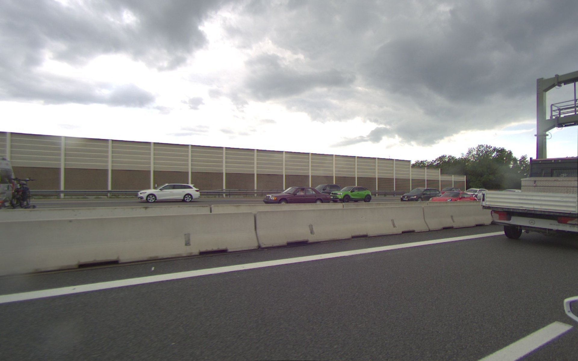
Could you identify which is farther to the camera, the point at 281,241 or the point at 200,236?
the point at 281,241

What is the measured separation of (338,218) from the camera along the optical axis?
806 centimetres

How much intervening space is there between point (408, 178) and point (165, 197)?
40.7 meters

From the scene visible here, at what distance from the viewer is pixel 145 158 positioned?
32644 millimetres

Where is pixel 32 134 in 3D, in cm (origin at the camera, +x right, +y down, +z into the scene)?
(-2468, -442, 2832)

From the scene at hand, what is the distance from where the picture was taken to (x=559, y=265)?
5.57 m

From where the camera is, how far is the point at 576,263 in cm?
568

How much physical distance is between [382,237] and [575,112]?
59.8 ft

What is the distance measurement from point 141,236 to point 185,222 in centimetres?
85

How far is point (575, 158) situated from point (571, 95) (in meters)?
15.5

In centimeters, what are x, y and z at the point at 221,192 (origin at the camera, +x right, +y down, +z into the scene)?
(-851, 115, 3616)

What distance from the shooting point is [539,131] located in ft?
62.9

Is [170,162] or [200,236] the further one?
[170,162]

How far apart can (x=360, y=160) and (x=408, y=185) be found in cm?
1119

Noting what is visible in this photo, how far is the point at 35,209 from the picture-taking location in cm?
816

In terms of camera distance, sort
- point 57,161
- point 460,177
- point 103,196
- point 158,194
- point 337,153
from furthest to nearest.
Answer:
point 460,177 → point 337,153 → point 57,161 → point 103,196 → point 158,194

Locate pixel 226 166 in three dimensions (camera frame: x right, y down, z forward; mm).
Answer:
(-7984, -1963, 36536)

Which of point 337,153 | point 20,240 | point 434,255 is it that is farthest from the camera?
point 337,153

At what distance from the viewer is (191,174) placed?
34.6m

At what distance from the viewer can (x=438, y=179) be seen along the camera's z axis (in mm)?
54746

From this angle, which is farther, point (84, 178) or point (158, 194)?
point (84, 178)

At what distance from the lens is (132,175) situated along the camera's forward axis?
3196 cm

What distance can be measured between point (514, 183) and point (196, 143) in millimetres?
32486
